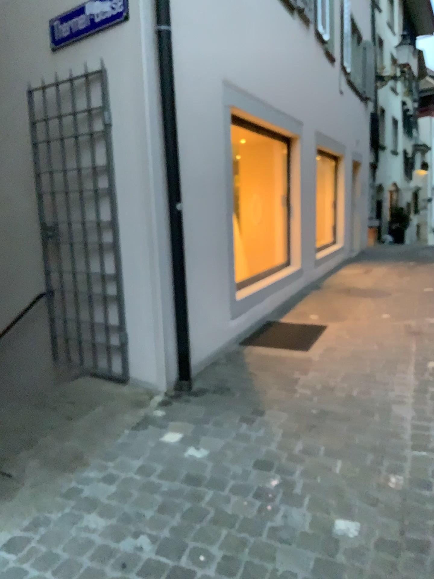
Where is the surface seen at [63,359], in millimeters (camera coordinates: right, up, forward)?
(-1241, -621, 3965)

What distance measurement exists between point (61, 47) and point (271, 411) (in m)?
2.86

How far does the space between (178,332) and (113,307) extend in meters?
0.54

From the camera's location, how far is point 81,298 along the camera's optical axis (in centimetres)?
374

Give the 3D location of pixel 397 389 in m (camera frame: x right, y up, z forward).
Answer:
(1.19, -0.69, 3.19)

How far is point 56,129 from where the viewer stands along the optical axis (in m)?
3.62

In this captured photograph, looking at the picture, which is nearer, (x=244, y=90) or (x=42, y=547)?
(x=42, y=547)

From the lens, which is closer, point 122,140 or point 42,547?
point 42,547

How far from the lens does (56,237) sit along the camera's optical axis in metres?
3.85

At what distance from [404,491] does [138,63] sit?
8.97 feet

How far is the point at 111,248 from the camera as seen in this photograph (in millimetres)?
3412

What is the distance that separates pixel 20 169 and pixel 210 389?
2.48 metres

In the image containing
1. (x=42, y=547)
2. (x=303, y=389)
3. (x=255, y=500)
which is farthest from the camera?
(x=303, y=389)

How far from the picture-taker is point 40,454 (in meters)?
2.50

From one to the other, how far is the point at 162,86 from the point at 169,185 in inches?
24.0

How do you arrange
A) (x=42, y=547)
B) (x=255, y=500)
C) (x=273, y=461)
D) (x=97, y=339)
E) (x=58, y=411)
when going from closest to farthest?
(x=42, y=547), (x=255, y=500), (x=273, y=461), (x=58, y=411), (x=97, y=339)

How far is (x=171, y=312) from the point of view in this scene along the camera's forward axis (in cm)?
319

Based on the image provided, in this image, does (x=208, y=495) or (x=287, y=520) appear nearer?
(x=287, y=520)

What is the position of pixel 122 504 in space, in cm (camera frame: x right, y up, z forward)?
(-40, -93, 205)

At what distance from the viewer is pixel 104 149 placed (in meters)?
3.31

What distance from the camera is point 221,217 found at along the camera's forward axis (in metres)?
4.01

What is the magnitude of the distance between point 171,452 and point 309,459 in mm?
690

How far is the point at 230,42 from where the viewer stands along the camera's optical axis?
406cm
